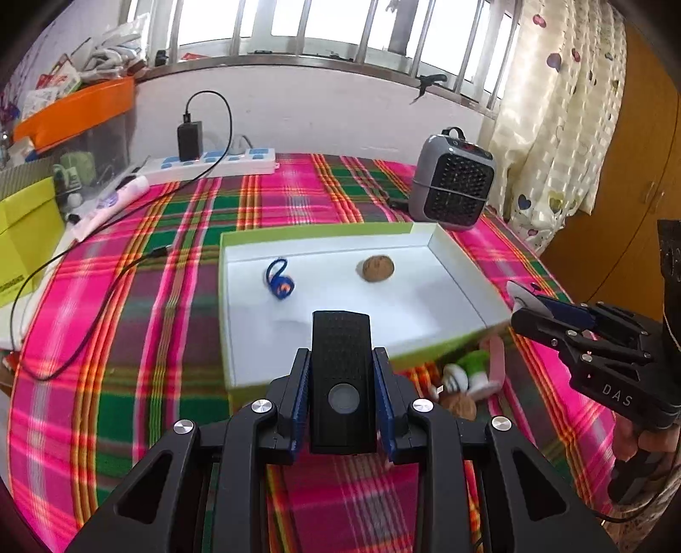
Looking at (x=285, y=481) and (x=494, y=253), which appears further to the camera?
(x=494, y=253)

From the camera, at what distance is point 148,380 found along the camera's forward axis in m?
0.15

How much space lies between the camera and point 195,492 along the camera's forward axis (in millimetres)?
46

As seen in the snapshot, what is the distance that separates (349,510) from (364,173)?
0.50 m

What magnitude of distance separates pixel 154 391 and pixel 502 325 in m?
0.29

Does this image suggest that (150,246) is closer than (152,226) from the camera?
Yes

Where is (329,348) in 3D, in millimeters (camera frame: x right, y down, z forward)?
(-5, 26, 112)

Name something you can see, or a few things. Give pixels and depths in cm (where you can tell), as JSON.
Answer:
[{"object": "power strip", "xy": [209, 160], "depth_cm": 35.9}, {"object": "white box", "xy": [451, 260], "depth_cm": 28.0}, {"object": "walnut", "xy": [378, 267], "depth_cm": 23.8}, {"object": "black rectangular remote", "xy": [340, 340], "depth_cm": 11.5}, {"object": "blue clip", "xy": [278, 284], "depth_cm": 21.2}, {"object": "trailing black cable", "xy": [109, 294]}]

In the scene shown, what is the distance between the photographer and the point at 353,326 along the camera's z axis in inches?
4.72

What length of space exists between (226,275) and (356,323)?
14.5 centimetres

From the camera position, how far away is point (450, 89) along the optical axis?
0.50 m

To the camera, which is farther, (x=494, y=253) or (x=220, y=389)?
(x=494, y=253)

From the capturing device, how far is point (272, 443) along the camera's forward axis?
65 millimetres

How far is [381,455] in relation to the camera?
145 mm

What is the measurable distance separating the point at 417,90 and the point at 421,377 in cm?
63.7

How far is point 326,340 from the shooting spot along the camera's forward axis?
114mm

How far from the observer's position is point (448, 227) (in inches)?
14.03

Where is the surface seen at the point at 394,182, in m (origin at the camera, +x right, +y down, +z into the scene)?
(0.102, -0.203, 0.462)
